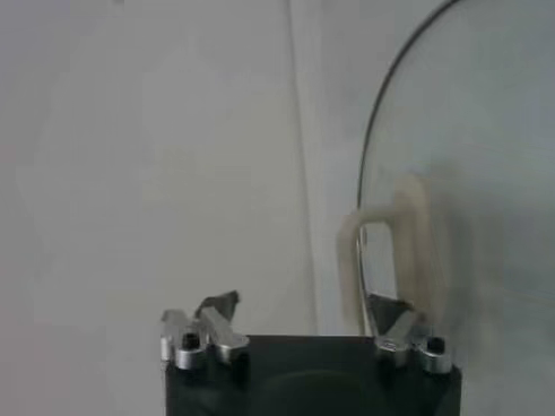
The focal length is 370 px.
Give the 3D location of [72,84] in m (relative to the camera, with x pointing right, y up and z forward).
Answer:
(-0.284, 0.172, 0.523)

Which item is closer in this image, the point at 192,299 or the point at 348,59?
the point at 348,59

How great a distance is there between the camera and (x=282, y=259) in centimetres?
56.0

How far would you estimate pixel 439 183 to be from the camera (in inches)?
9.66

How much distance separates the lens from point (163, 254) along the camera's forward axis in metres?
0.543

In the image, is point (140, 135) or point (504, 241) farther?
point (140, 135)

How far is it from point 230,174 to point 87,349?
0.324 meters

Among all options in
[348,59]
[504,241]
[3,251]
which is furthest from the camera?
[3,251]

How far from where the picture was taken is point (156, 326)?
54.6 centimetres

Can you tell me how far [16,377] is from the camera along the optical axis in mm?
529

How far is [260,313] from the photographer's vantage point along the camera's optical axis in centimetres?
56.0

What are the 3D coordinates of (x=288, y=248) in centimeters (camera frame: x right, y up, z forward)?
(1.7, -6.0, 56.0)

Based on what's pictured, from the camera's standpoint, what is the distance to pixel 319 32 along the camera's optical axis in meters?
0.419

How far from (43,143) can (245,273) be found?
1.102ft

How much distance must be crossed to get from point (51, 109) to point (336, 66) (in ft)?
1.313

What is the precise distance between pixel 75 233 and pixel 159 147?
0.170m

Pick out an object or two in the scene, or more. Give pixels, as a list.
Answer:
- handle [400,244]

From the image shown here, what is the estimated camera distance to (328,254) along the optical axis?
0.469m
